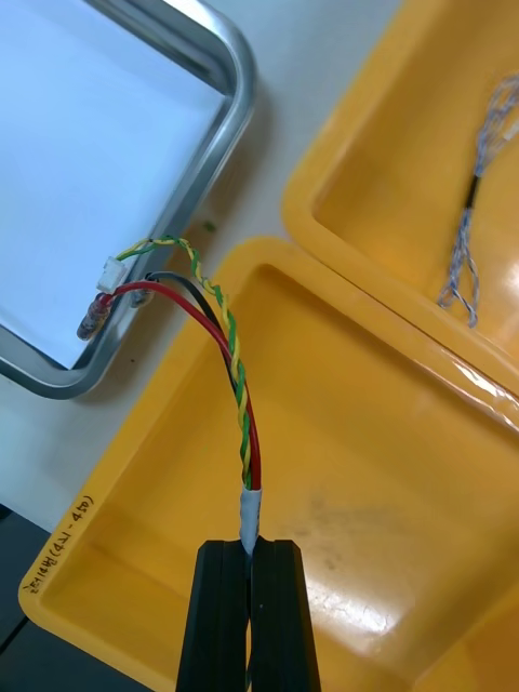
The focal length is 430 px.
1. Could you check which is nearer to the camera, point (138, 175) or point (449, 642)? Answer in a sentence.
It looks like point (138, 175) is nearer.
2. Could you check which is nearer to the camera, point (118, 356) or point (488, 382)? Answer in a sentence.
It looks like point (488, 382) is nearer.
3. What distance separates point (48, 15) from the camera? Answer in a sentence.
The depth is 26 cm.
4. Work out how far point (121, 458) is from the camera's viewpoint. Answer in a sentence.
Point (121, 458) sits about 26 cm away.
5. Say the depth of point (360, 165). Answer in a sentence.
It's about 27 cm away.
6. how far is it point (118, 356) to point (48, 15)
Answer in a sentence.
It comes to 22 cm.
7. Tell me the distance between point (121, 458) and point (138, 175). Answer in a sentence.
The distance is about 18 cm.
